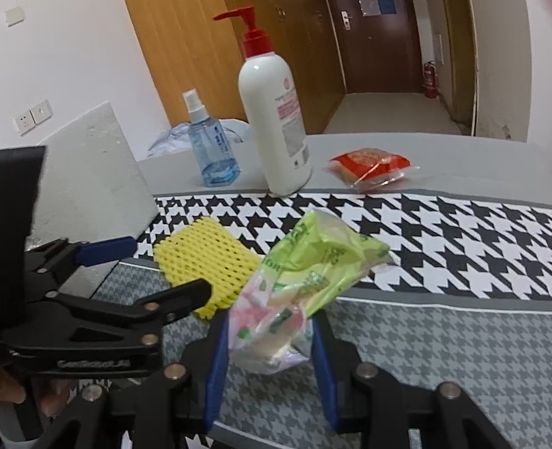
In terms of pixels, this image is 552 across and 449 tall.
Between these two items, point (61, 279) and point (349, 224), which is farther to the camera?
point (349, 224)

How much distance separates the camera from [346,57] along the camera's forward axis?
3092mm

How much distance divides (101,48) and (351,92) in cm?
312.3

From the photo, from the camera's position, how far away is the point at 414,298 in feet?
0.55

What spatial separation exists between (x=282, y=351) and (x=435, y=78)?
11.969 feet

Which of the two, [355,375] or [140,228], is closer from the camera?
[355,375]

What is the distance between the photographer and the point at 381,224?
0.23 m

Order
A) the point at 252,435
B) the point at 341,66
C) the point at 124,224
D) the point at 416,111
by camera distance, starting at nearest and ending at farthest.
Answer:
the point at 252,435 < the point at 124,224 < the point at 416,111 < the point at 341,66

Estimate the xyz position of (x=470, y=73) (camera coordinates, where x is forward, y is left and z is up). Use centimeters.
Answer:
(178.3, -168.1, 134.1)

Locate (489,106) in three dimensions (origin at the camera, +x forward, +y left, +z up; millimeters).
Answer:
(1203, -1241, 713)

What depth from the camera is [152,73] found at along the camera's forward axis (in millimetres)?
1361

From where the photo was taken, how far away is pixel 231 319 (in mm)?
110

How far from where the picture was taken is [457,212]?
220 millimetres

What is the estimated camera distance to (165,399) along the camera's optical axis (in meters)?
0.06

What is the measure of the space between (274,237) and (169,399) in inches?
7.77

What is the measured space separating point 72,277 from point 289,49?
1.96 m

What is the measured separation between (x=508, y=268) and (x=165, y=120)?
1730 millimetres

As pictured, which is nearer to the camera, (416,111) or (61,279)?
(61,279)

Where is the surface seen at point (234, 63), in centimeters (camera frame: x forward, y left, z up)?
(120.7, 19.5, 78.0)

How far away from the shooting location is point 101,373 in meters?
0.10

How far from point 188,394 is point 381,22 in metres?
3.80

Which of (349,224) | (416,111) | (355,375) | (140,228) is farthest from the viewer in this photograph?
(416,111)

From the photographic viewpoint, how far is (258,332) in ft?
0.34
